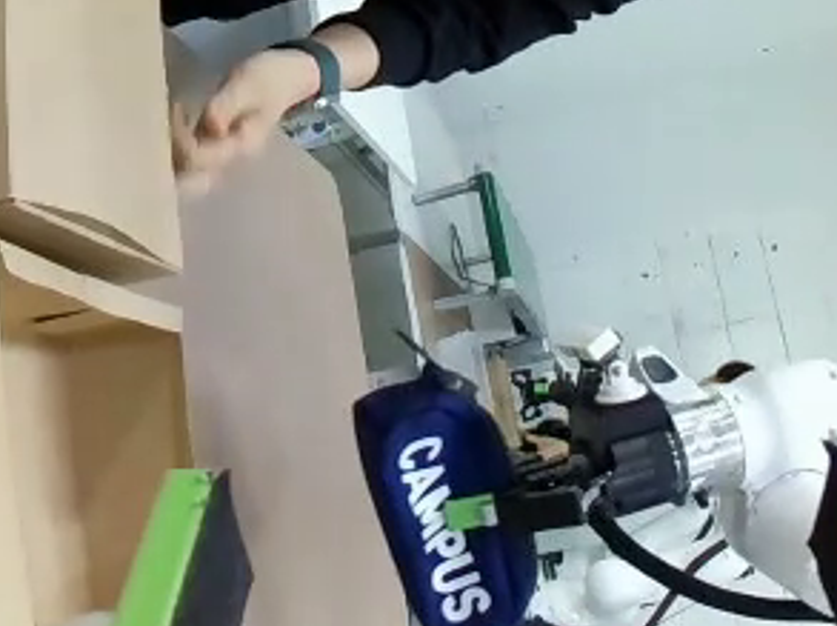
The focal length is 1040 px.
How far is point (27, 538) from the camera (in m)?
0.506
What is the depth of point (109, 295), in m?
0.510
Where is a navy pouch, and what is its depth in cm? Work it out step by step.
Pixel: (438, 495)
Edges: (383, 532), (499, 494)
Apparent span = √((499 - 383)² + (532 - 494)²) = 122 px
Actual span ≈ 9.1 cm
Distance = focal length · actual span / apparent span = 1040 · 9.1 / 122 = 77.6 cm
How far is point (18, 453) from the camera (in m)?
0.521
